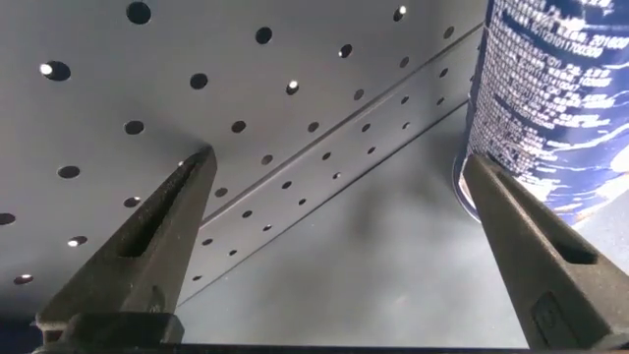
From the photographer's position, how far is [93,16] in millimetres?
71

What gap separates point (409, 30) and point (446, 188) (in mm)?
90

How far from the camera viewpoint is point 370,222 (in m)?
0.181

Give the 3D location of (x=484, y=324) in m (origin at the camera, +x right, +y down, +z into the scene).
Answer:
(0.079, 0.067, 0.149)

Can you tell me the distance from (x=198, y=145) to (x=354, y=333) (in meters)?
0.118

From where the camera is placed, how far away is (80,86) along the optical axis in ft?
0.263

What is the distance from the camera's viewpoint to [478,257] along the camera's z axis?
161 millimetres

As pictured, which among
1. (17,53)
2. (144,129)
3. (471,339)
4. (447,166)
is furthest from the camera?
(447,166)

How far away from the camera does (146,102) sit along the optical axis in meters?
0.092

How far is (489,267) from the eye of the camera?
158 millimetres

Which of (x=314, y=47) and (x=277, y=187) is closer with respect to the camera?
(x=314, y=47)

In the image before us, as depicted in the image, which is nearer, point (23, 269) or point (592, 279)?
point (592, 279)

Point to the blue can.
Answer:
[560, 98]

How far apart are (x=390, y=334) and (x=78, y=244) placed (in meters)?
0.140

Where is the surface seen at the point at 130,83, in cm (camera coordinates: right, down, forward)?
(-5.0, -2.6, 8.6)

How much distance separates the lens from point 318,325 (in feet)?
0.544

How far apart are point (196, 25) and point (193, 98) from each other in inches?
0.89

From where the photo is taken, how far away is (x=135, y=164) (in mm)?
105
